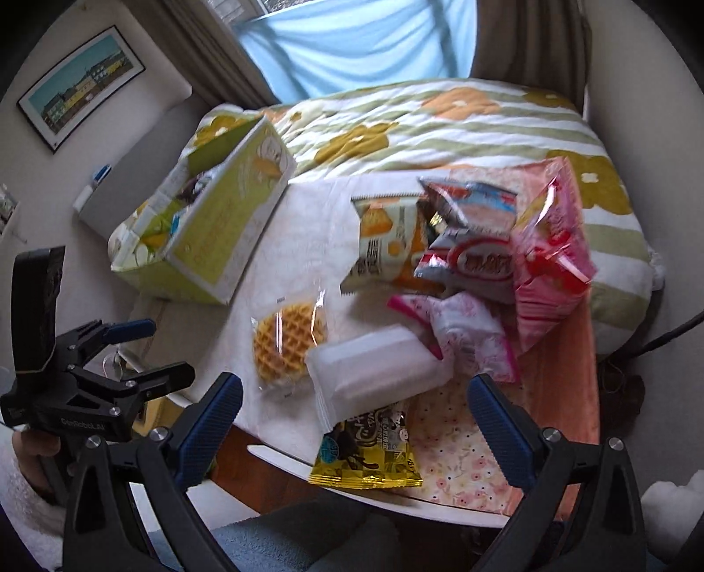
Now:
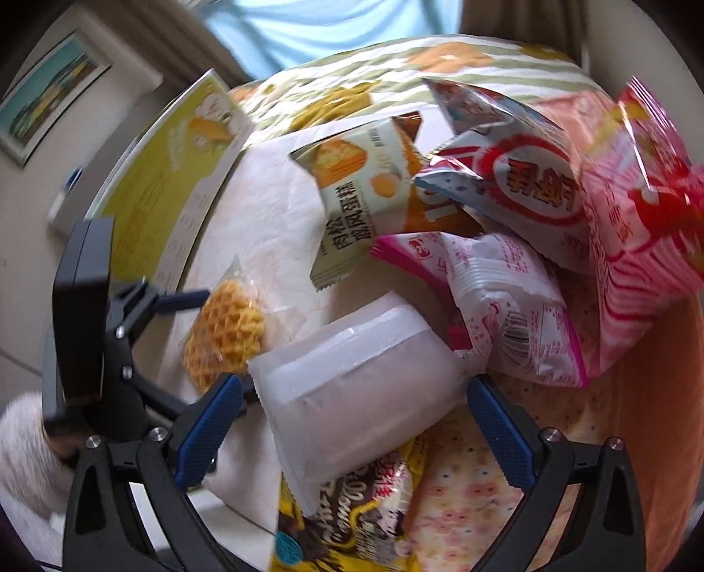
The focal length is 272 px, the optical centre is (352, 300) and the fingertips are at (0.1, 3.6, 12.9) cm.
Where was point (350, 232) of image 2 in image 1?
[367, 269]
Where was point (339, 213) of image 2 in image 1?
[365, 256]
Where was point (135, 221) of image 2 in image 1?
[212, 235]
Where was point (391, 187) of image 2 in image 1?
[398, 250]
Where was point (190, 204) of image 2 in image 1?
[250, 225]
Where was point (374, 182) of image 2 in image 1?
[390, 245]
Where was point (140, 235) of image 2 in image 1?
[214, 245]
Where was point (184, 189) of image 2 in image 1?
[247, 214]
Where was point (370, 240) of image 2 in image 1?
[378, 277]
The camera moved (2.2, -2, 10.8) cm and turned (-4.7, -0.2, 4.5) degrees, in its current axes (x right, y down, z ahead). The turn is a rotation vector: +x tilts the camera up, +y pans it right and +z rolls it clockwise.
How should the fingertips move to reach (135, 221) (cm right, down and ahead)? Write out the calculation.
In image 1: (212, 235)
Lens distortion: too large to triangulate
Depth ≈ 18.7 cm
Right of the camera ≈ -20.5 cm
Down from the camera ≈ -7.4 cm
Offset = (right, down, depth) − fingertips = (-20.5, -7.4, 18.7) − (0.1, 3.6, 12.9) = (-20.6, -11.0, 5.8) cm
If I closed now, would that point be between the fingertips? no
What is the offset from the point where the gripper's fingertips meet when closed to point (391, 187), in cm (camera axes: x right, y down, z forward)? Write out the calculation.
In image 1: (398, 250)
Lens distortion: too large to triangulate
Depth ≈ 13.4 cm
Right of the camera ≈ 2.1 cm
Down from the camera ≈ -6.0 cm
Offset = (right, down, depth) − fingertips = (2.1, -6.0, 13.4) − (0.1, 3.6, 12.9) = (2.0, -9.6, 0.5) cm
If I closed now, would that point be between the fingertips? no
